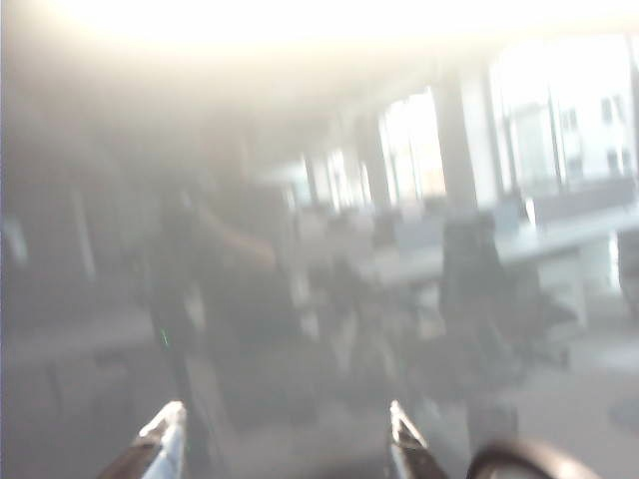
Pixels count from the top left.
Report the depth value at the surface at 221,314. In mm, please.
around 434 mm
Measure how far the surface at 230,195 and the surface at 390,103 are from each other. In mm, please.
around 180 mm
What depth does the camera see the surface at 489,120 at? In mm, please.
around 469 mm
What distance separates the surface at 230,195 from the camera? In mm, please.
around 427 mm
How far does the camera sit from the surface at 365,283? In mm, please.
around 458 mm
From the camera, how far is the surface at 187,79? In mm, please.
around 409 mm
Let me know the depth of the surface at 390,103. In mm, please.
around 446 mm
